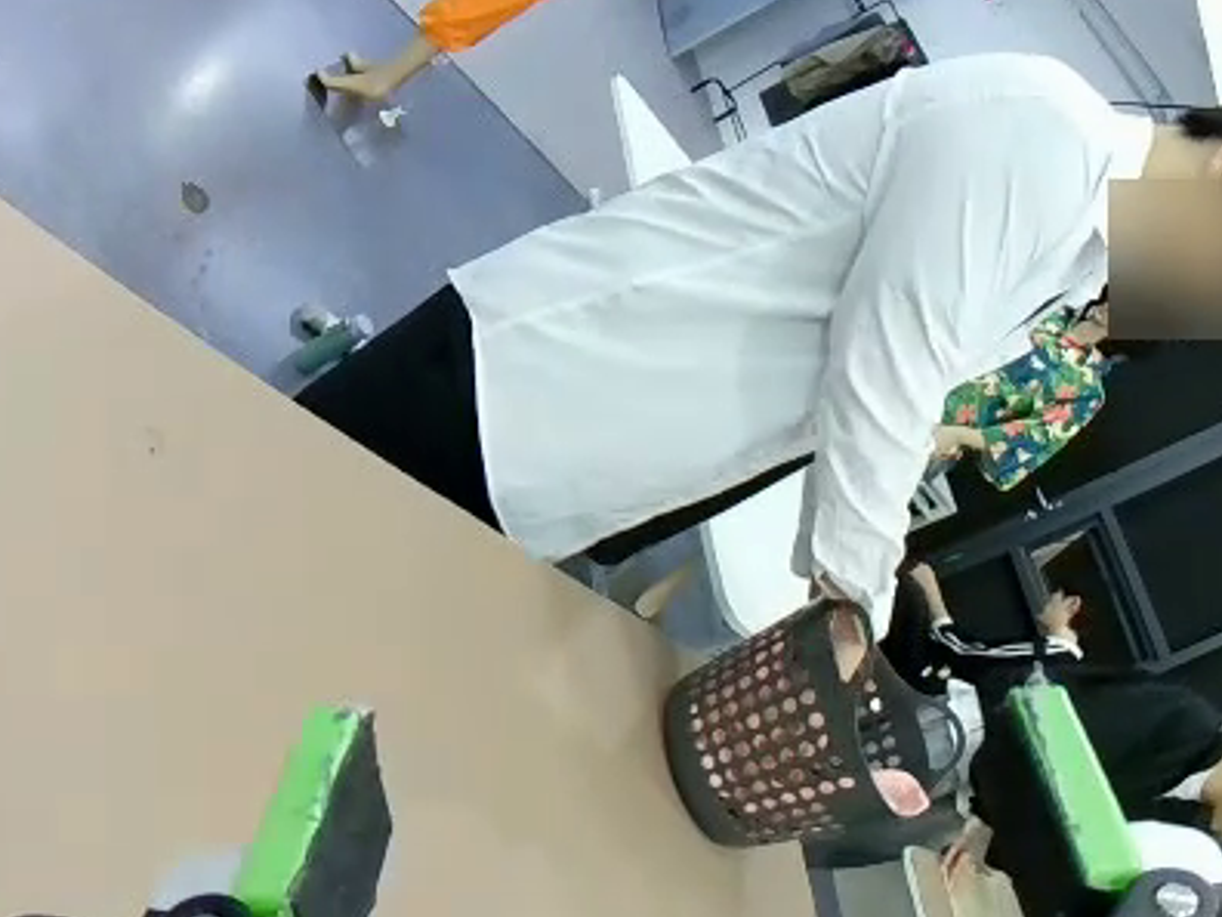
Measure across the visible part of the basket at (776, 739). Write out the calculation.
Actual span ~ 21.1 cm
Edges: (753, 636), (855, 826)
Span in pixels = sqrt((855 - 753)**2 + (826 - 636)**2) = 216 px
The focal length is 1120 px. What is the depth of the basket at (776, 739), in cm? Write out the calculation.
Depth = focal length * actual span / span in pixels = 1120 * 21.1 / 216 = 109.4 cm
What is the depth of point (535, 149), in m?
4.100
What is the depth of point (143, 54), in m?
2.150
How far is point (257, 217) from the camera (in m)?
2.332
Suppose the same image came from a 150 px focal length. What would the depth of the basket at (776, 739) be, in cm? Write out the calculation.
Depth = focal length * actual span / span in pixels = 150 * 21.1 / 216 = 14.7 cm
